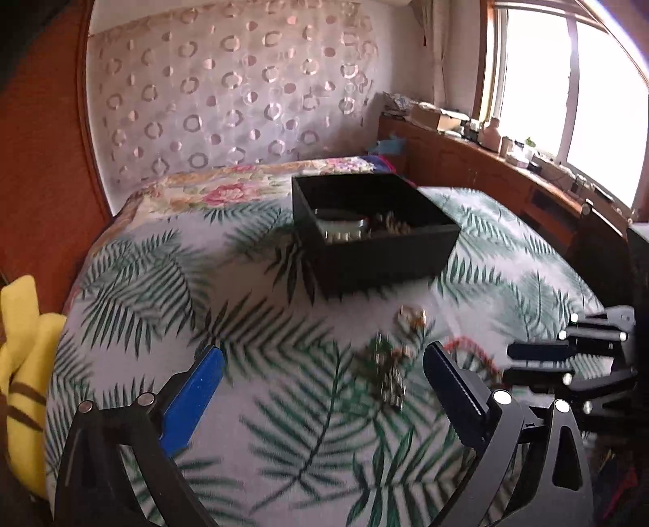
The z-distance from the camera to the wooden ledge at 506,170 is 100.1 centimeters.
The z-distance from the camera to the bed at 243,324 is 18.1 centimeters.
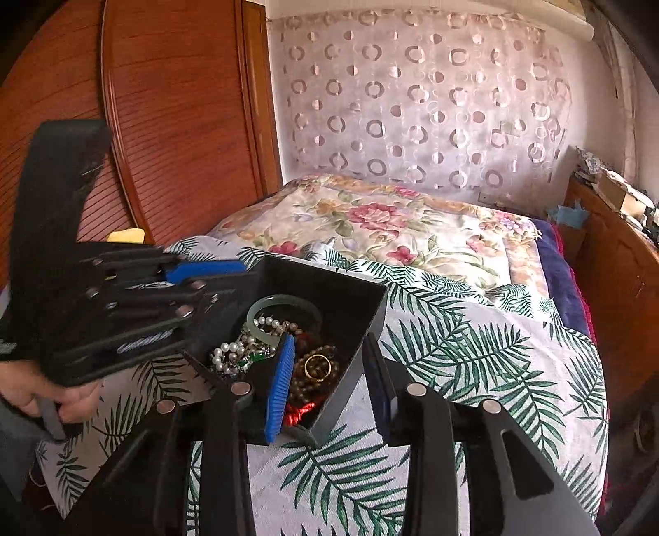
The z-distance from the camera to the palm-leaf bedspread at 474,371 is 18.8 centimeters.
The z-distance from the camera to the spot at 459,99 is 126.4 centimeters.
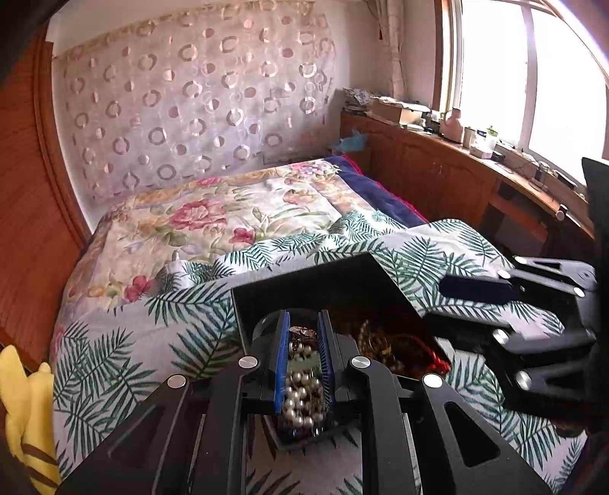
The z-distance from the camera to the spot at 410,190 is 146.9 centimeters.
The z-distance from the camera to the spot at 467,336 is 9.6 centimeters.
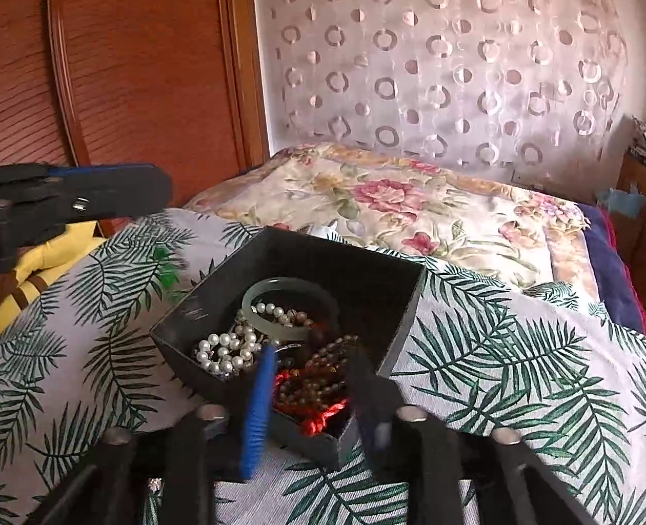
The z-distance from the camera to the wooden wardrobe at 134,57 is 69.2 centimeters.
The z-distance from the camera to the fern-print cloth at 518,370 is 18.8 centimeters.
